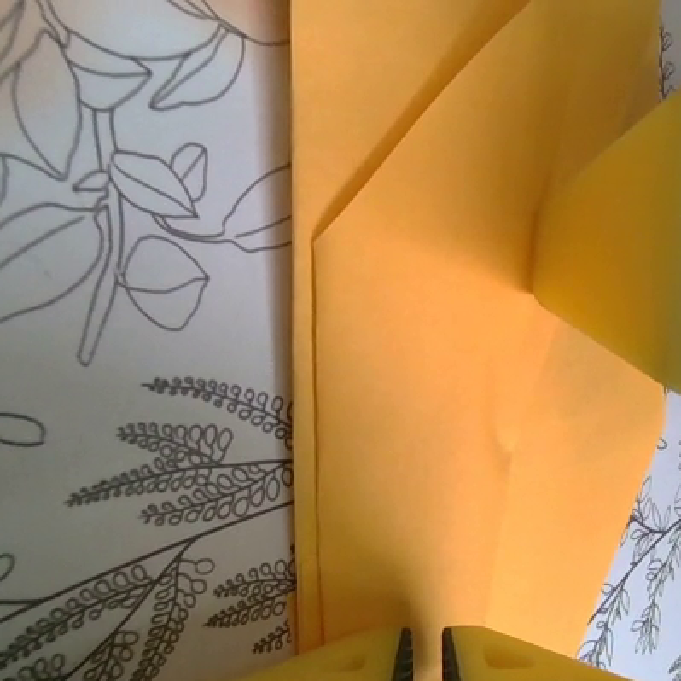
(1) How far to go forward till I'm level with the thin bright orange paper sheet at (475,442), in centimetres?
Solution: Roughly 2.1 centimetres ahead of the tips.
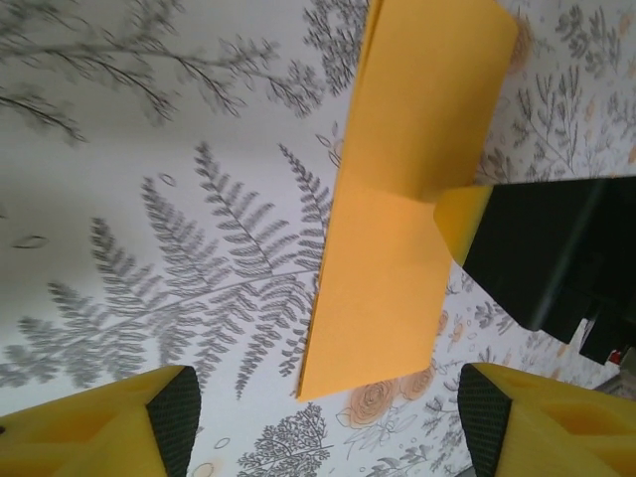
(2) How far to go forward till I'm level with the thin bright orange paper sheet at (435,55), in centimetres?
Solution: Roughly 12.0 centimetres ahead of the tips.
